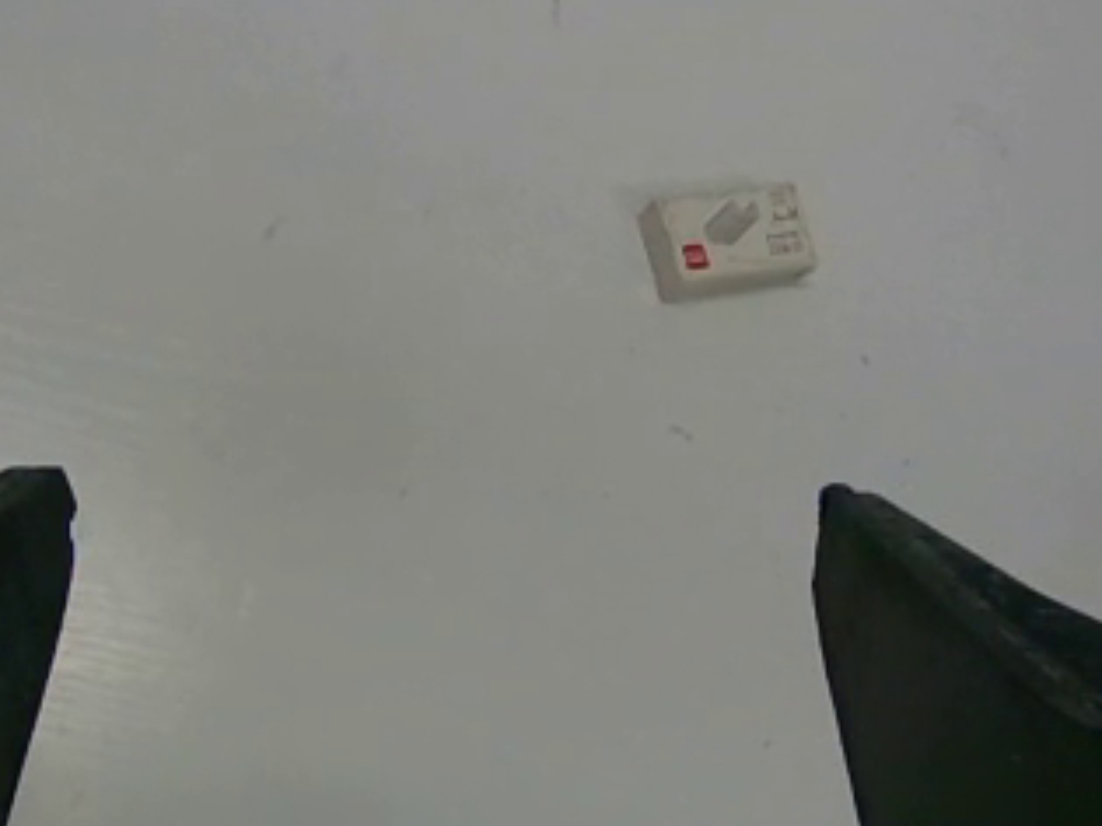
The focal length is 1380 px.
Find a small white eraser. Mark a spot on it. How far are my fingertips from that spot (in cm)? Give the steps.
Where the fingertips would meet: at (433, 509), depth ~ 14.9 cm
Small white eraser: at (718, 239), depth ~ 44.4 cm
Ahead = object depth - fingertip depth = 44.4 - 14.9 = 29.5 cm
Right of the fingertips ~ 8.0 cm
Down from the fingertips ~ -5.4 cm
Distance = sqrt(ahead**2 + right**2 + down**2) = sqrt(29.5**2 + 8.0**2 + (-5.4)**2) = 31.0 cm
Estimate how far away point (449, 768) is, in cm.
38.4
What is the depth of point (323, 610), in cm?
38.4
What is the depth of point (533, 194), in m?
0.444
